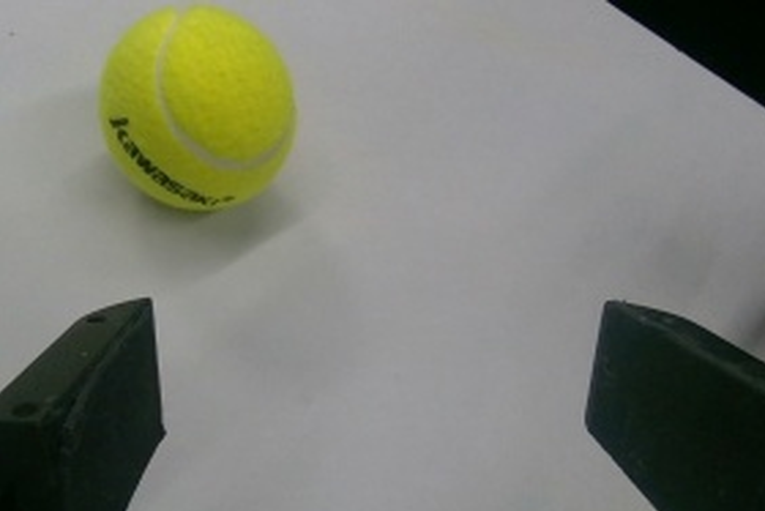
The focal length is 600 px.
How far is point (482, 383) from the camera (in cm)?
22.1
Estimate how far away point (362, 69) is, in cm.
30.1
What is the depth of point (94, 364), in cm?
7.8
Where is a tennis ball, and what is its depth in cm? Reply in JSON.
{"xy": [195, 107], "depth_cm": 17.7}
